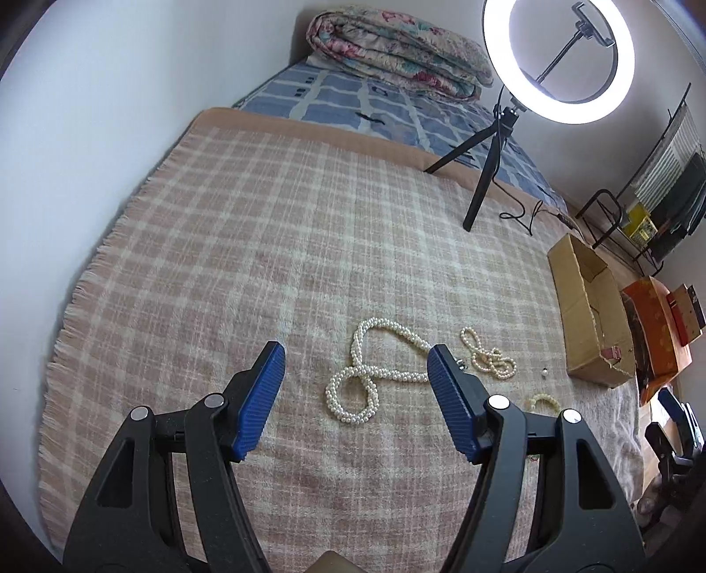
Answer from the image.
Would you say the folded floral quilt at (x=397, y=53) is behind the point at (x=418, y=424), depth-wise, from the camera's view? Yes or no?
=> yes
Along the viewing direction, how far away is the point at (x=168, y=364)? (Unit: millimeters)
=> about 180 mm
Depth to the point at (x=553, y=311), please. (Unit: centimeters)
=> about 34 cm
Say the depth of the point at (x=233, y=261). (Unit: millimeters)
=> about 251 mm
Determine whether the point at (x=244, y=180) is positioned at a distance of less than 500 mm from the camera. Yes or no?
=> yes
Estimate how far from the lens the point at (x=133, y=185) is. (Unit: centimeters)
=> about 26 cm
